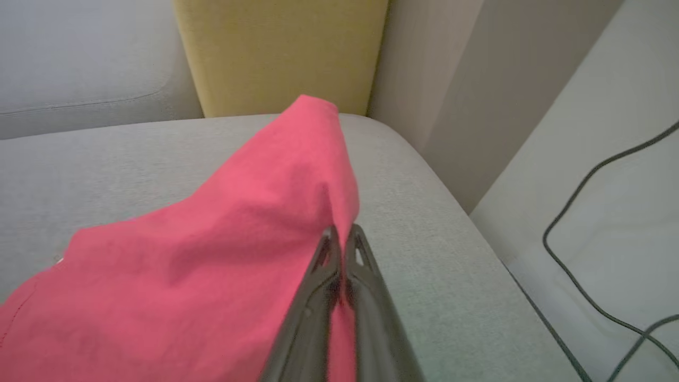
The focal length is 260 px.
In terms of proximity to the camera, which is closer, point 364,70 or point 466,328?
point 466,328

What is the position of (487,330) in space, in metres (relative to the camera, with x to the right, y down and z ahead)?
(0.113, 0.091, 0.197)

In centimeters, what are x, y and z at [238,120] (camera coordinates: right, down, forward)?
(-13.6, -12.4, 34.8)

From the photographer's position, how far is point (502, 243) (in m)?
0.584

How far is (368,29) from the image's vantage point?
15.84 inches

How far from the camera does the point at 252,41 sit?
0.358 metres

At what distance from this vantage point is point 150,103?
0.434 meters

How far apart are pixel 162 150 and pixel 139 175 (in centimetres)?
4.5

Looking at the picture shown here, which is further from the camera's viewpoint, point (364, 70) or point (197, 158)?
point (364, 70)

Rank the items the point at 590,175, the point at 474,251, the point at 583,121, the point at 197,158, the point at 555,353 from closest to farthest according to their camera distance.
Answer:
the point at 555,353 < the point at 474,251 < the point at 197,158 < the point at 590,175 < the point at 583,121

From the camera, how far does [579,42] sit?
1.187 feet

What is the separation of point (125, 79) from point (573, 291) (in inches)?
34.08

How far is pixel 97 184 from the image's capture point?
9.16 inches

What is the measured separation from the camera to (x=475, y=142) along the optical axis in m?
0.451

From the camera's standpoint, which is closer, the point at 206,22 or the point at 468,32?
the point at 468,32

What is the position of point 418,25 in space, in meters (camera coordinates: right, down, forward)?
(0.112, -0.266, 0.365)

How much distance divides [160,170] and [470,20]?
0.377 metres

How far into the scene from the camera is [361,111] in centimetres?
52.0

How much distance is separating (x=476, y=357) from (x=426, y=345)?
0.038 meters

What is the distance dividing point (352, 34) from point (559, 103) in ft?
1.226

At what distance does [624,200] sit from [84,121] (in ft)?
2.742

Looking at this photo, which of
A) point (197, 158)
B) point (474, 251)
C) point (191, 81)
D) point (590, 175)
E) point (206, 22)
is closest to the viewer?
point (474, 251)

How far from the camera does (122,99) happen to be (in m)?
0.411
